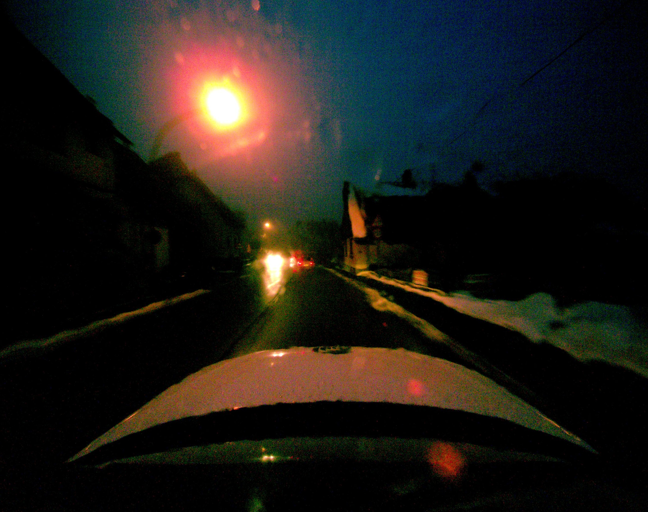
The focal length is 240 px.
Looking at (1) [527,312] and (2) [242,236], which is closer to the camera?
(1) [527,312]

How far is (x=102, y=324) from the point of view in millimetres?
5889

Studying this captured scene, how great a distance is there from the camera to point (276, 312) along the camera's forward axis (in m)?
6.77

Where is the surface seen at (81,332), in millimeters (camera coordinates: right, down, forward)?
(-5403, 1672, 5304)

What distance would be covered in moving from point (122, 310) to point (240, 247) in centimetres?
1615

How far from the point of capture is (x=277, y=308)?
23.3ft

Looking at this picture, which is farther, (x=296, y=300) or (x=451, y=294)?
(x=296, y=300)

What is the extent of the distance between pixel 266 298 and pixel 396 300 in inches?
179

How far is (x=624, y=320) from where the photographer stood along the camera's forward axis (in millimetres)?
5564

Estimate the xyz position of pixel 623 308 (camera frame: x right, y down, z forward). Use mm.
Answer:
(8331, 1494, 6839)

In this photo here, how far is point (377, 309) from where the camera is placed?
6.93 metres

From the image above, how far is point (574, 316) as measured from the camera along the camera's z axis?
19.2 feet

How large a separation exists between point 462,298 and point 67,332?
376 inches

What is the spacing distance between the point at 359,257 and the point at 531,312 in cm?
1091

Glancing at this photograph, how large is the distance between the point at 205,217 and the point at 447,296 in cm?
2228

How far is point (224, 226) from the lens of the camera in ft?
77.8

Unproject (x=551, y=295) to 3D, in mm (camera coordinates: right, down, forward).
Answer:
(6680, 1221, 7262)

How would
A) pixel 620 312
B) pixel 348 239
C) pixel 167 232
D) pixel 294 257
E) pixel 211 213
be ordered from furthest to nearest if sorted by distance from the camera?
pixel 294 257, pixel 211 213, pixel 348 239, pixel 167 232, pixel 620 312

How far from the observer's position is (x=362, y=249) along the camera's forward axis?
16.5 meters

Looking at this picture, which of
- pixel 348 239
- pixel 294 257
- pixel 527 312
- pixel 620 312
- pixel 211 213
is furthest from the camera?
pixel 294 257

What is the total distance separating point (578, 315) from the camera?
601 cm

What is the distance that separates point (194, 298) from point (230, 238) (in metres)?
14.2

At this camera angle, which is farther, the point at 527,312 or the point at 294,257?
the point at 294,257
